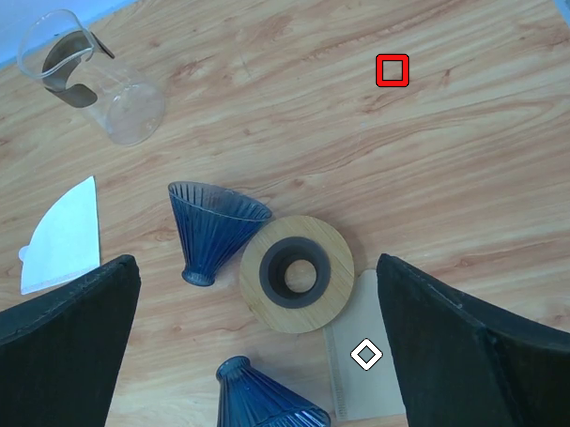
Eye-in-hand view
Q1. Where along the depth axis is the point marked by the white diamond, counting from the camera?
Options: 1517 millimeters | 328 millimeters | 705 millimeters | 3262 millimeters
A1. 328 millimeters

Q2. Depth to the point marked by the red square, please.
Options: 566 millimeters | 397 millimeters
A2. 397 millimeters

